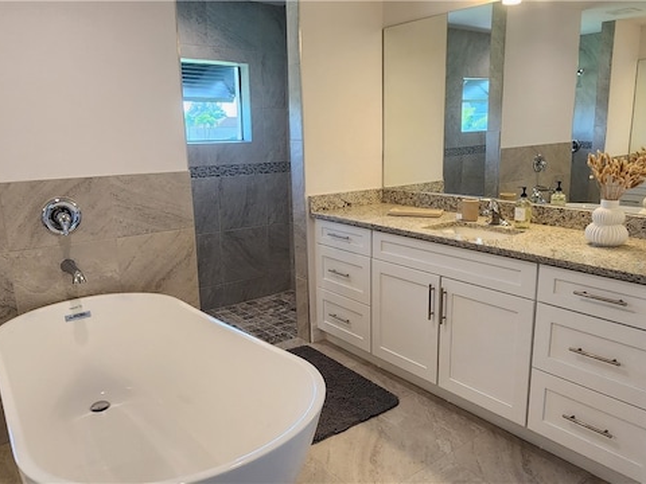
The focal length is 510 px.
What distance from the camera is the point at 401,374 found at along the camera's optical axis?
9.18ft

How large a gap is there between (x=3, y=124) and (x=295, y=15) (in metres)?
1.62

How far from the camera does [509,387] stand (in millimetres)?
2156

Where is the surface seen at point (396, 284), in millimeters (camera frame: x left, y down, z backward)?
(-384, 222, -2647)

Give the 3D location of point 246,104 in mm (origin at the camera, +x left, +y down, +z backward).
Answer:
(589, -1070, -3931)

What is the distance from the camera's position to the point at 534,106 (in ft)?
8.72

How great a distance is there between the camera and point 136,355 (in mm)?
2372

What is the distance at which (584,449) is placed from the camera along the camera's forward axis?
6.32 feet

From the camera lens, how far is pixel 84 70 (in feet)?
7.56

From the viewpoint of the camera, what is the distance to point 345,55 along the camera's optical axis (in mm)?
3112

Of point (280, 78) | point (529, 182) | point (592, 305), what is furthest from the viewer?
point (280, 78)

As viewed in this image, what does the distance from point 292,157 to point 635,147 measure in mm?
1806

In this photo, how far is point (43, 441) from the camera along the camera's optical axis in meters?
1.92

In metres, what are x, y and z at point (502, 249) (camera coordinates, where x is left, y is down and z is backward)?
(-0.74, 0.03, -2.08)

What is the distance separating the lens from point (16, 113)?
7.12 feet

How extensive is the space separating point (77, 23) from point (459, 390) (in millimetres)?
2420

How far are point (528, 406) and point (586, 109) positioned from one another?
1415mm

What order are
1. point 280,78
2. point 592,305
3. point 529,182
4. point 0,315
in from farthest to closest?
1. point 280,78
2. point 529,182
3. point 0,315
4. point 592,305

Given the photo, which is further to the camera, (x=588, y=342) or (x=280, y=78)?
(x=280, y=78)

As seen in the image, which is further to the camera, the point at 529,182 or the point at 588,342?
the point at 529,182

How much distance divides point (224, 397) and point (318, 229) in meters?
1.35

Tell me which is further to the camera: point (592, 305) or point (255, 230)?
point (255, 230)

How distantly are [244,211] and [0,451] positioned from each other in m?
2.29
